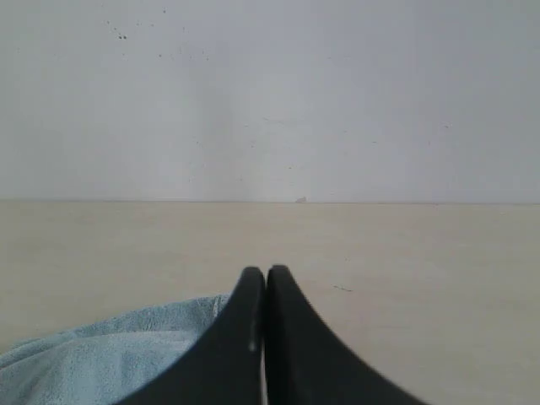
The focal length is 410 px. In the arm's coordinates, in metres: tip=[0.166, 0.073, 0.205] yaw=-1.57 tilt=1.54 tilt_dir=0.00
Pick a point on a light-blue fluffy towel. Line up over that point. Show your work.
Light-blue fluffy towel: pixel (59, 375)
Where the gripper would land: below the picture
Gap right in the picture ≈ -0.225 m
Gap up in the picture ≈ 0.194 m
Picture right, in the arm's axes = (cos(yaw), sin(yaw)) = (cos(-1.57), sin(-1.57)) = (0.001, -1.000)
Picture up, in the arm's axes = (-sin(yaw), cos(yaw)) = (1.000, 0.001)
Move = gap right * picture right + gap up * picture up = -0.225 * (0.001, -1.000) + 0.194 * (1.000, 0.001) = (0.194, 0.225) m
New position = tip + move = (0.166, 0.073) + (0.194, 0.225) = (0.360, 0.298) m
Distance to move = sqrt(0.194^2 + 0.225^2) = 0.297 m
Lined up before the move (within 0.02 m)? 0.297 >= 0.02, so no
